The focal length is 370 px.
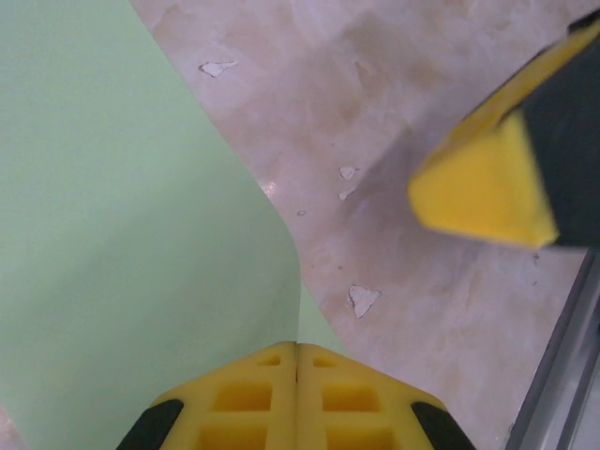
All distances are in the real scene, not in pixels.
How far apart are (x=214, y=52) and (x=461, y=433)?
0.16m

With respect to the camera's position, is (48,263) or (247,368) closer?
(247,368)

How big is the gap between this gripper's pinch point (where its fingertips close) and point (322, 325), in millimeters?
57

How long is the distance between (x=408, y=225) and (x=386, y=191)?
0.064ft

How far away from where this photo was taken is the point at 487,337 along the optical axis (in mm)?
183

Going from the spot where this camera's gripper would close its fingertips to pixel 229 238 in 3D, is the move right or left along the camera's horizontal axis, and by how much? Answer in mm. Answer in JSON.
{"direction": "left", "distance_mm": 25}

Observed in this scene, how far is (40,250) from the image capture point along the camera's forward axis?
0.12 metres

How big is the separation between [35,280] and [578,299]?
10.75 inches

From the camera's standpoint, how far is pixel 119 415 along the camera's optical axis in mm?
115

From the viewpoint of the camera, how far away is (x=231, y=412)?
6.0 cm

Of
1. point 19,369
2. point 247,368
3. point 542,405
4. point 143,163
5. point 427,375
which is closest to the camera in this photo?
point 247,368

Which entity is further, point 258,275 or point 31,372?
point 258,275

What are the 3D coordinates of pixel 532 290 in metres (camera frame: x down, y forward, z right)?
(0.034, 0.203, 0.133)

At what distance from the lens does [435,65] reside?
0.692 ft

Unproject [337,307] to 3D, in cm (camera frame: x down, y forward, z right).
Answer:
(3.3, 15.3, 1.8)

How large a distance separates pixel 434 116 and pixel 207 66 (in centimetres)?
12.3

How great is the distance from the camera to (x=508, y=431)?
0.576 ft

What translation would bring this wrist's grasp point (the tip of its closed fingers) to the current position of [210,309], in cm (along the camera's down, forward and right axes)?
(-0.5, 3.9, -3.1)

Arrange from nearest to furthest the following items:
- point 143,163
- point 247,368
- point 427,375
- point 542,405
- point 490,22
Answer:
point 247,368 → point 143,163 → point 427,375 → point 542,405 → point 490,22

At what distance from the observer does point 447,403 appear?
0.17 meters

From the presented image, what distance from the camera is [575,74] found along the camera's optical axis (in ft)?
0.26

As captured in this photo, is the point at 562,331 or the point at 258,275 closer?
the point at 258,275

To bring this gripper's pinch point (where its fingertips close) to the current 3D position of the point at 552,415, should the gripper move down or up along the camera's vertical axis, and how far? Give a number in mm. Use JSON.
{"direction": "down", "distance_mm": 62}

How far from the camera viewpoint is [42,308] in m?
0.11

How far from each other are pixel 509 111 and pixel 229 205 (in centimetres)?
9.7

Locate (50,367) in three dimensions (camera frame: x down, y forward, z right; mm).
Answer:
(42, 111, -74)
